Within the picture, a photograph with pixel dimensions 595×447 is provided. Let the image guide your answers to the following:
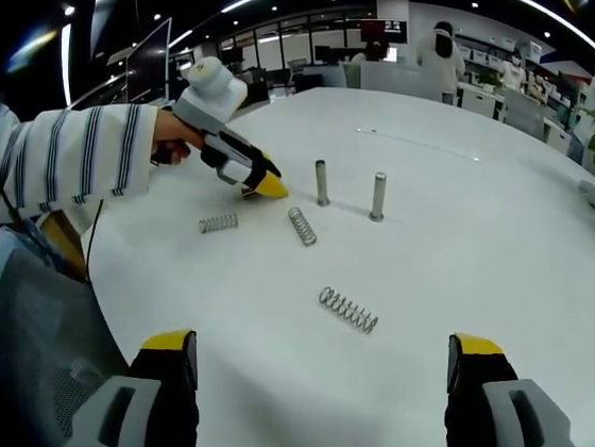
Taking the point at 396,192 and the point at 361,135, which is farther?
the point at 361,135

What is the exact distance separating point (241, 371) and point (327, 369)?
0.069 meters

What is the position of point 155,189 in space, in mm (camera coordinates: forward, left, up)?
(412, 306, 76)

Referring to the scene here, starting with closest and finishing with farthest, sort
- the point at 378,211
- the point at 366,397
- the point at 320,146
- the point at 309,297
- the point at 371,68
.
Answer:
the point at 366,397 → the point at 309,297 → the point at 378,211 → the point at 320,146 → the point at 371,68

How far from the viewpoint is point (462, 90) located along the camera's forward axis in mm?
1785

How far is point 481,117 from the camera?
0.621 metres

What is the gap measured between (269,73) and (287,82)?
487 mm

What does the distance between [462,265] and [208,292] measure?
26.4 cm

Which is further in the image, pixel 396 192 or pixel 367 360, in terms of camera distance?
pixel 396 192

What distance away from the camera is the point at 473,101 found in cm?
175.8

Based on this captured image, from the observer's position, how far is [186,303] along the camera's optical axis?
201mm

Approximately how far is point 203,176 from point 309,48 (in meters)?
5.598

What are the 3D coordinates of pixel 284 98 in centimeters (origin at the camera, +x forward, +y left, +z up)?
(88.1, 6.8, 54.8)

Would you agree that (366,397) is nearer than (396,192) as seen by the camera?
Yes

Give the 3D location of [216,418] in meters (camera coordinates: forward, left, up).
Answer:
(0.117, 0.068, -0.148)

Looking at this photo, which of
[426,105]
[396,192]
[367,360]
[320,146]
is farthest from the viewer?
[426,105]

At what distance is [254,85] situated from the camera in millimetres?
4288

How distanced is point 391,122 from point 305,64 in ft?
16.976

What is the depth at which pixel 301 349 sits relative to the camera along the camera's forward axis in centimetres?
15.7

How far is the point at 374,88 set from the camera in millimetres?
994

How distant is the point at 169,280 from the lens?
0.745 ft

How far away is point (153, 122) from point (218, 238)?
161 mm

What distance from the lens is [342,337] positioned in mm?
159
